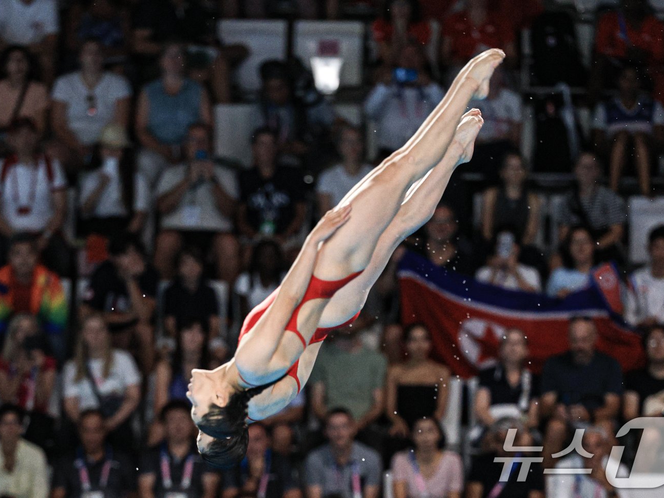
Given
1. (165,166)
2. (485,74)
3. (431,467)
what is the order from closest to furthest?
(485,74) < (431,467) < (165,166)

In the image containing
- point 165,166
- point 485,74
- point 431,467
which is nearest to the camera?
point 485,74

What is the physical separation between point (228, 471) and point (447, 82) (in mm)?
4671

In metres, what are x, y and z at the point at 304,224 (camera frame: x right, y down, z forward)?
(-0.21, -0.19, 17.61)

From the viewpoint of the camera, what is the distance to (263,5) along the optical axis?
19408 millimetres

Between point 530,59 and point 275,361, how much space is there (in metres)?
9.58

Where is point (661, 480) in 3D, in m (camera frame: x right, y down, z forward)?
(2.16, 1.52, 14.84)

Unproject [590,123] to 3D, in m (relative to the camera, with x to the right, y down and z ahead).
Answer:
(2.09, -1.02, 18.35)

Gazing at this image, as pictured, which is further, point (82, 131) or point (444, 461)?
point (82, 131)

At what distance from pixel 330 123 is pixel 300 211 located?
0.99 metres

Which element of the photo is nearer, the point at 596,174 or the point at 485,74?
the point at 485,74

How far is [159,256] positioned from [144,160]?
1.21 meters

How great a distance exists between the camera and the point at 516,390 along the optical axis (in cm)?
1546

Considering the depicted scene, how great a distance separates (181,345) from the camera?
15.7 meters

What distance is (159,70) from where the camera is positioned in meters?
19.1

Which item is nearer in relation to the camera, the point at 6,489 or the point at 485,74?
the point at 485,74

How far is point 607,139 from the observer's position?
59.0 feet

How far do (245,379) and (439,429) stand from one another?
5443mm

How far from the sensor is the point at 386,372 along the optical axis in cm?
1589

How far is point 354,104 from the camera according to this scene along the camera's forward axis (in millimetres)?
18968

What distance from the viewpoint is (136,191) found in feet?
56.6

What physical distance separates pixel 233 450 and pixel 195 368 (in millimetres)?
5658

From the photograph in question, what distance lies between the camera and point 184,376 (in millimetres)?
15769
